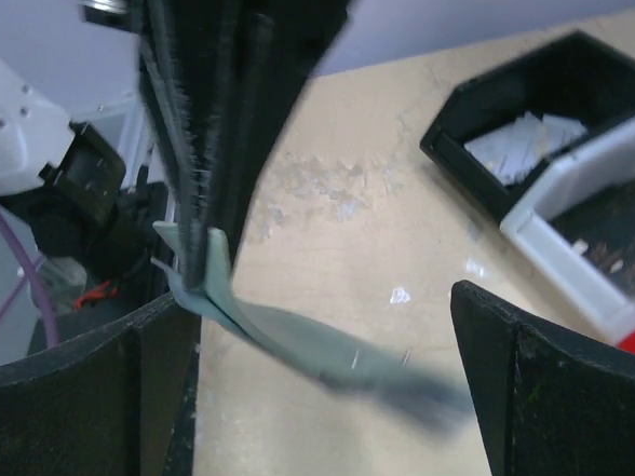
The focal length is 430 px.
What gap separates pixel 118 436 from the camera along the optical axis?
0.303 feet

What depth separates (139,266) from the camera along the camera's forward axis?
413mm

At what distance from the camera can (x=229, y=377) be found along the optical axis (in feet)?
1.151

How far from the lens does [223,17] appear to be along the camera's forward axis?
3.82 inches

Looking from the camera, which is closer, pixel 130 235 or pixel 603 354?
pixel 603 354

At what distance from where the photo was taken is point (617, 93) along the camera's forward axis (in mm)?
382

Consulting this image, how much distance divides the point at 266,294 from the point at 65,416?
0.316 meters

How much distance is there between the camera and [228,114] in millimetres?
111

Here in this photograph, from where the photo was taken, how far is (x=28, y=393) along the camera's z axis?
0.066m

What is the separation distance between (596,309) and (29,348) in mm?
480

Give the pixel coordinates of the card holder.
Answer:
(287, 330)

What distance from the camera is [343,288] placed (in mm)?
378

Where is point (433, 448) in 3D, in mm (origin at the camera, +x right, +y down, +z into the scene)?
(81, 148, 291)

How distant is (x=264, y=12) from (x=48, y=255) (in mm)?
341

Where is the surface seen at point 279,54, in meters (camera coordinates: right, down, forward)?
(-0.009, -0.045, 0.105)

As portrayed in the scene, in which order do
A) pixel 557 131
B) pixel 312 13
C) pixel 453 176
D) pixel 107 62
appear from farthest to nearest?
pixel 107 62, pixel 557 131, pixel 453 176, pixel 312 13

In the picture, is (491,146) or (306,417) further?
(491,146)

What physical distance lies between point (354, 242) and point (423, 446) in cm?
18.5
